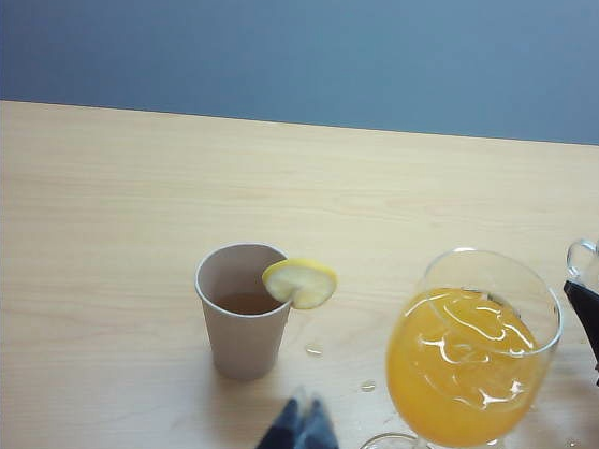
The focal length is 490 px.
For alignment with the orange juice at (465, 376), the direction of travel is right.
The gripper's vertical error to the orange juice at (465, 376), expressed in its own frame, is 10 centimetres down.
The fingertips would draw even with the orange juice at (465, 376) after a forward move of 11 centimetres.
